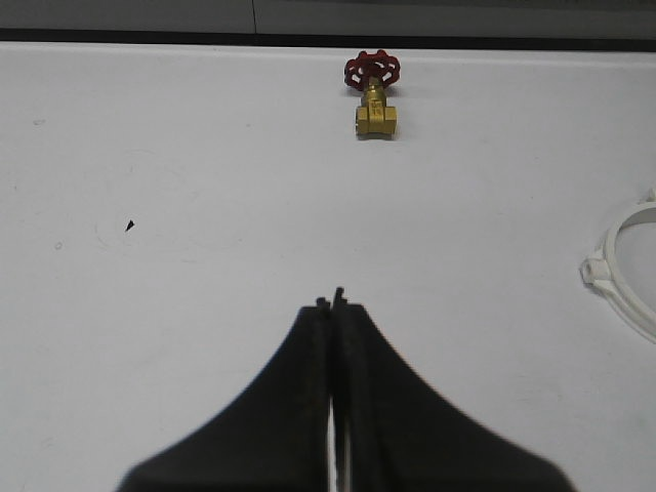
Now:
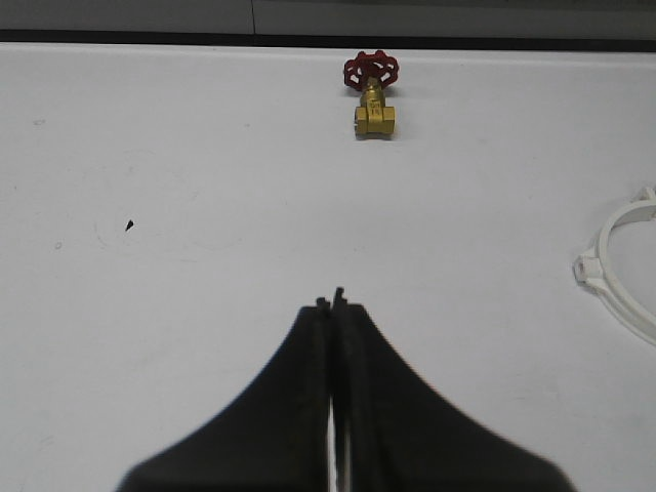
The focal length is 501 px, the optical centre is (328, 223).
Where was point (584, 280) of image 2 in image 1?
[592, 282]
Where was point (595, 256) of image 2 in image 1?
[602, 258]
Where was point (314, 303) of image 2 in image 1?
[314, 304]
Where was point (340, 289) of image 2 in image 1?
[340, 289]
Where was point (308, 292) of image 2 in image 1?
[308, 292]
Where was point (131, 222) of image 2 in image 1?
[132, 223]
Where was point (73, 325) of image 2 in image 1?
[70, 329]
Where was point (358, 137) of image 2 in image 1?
[359, 137]
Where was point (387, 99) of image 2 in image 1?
[389, 99]
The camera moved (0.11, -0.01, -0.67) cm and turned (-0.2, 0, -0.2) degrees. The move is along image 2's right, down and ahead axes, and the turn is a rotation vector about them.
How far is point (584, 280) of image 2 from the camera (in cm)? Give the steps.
Match in image 1: (592, 282)
Lens distortion: small
With the camera's turn undone = (592, 282) rotated by (0.2, 0, 0.2) degrees = (592, 281)
Shift in x = 592 - 584 = 8 px, too small to triangulate
Depth ≈ 37.2 cm
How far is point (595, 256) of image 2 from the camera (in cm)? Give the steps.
Match in image 1: (602, 258)
Lens distortion: small
With the camera's turn undone = (602, 258) rotated by (0.2, 0, 0.2) degrees = (602, 257)
Shift in x = 602 - 595 = 7 px, too small to triangulate
Depth ≈ 37.8 cm
